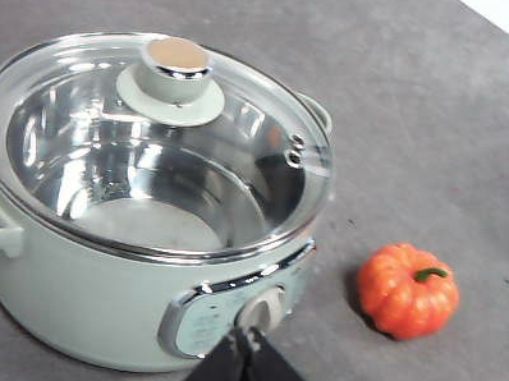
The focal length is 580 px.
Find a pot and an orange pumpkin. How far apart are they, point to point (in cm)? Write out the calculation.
Pot: pixel (147, 174), depth ≈ 51.8 cm
Orange pumpkin: pixel (408, 292), depth ≈ 47.1 cm
Difference across the image ≈ 24.1 cm
Depth difference = 51.8 − 47.1 = 4.7 cm
Distance = √(difference across the image² + depth difference²) = √(24.1² + 4.7²) = 24.6 cm
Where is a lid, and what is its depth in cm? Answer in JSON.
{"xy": [147, 145], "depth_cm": 49.8}
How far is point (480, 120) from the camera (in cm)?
80.1
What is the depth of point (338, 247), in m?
0.562
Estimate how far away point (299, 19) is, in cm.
91.2
